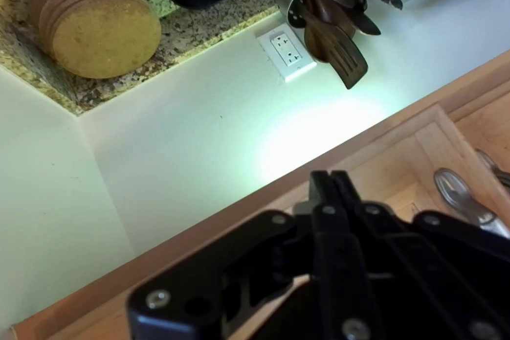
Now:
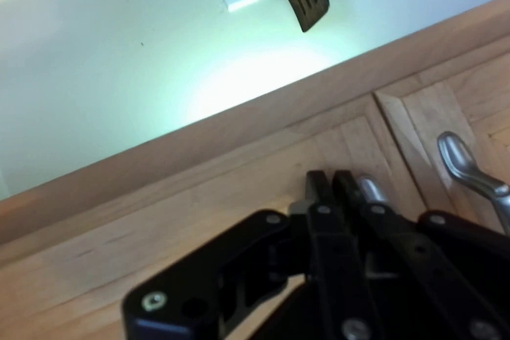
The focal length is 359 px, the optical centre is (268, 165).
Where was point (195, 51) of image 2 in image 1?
[263, 117]
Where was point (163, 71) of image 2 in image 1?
[240, 136]
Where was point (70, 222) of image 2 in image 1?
hidden
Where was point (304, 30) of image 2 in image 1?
[348, 87]
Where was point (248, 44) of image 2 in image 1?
[305, 105]
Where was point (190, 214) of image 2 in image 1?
hidden
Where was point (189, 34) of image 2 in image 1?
[257, 104]
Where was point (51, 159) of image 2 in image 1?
[161, 215]
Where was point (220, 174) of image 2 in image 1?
hidden
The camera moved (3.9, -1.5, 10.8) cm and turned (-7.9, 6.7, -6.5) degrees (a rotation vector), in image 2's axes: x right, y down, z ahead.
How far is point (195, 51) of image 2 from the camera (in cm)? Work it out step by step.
Same point in image 1: (263, 117)
Lens distortion: small
Without the rotation = (263, 117) rotated by (7.9, -6.7, 6.5) degrees = (229, 62)
Shift in x = 229 - 195 = 34 px
Pixels from centre = 229 - 268 = -39 px
Depth = (focal length * move right - pixels from centre * move ahead) / shift = (359 * 3.9 - (-39) * 10.8) / 34 = (1400.1 - (-421.2)) / 34 = 1821.3 / 34 = 53.6 cm
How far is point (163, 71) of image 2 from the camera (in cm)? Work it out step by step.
Same point in image 1: (240, 136)
Lens distortion: small
Without the rotation = (240, 136) rotated by (7.9, -6.7, 6.5) degrees = (203, 79)
Shift in x = 203 - 163 = 40 px
Pixels from centre = 203 - 268 = -65 px
Depth = (focal length * move right - pixels from centre * move ahead) / shift = (359 * 3.9 - (-65) * 10.8) / 40 = (1400.1 - (-702)) / 40 = 2102.1 / 40 = 52.6 cm
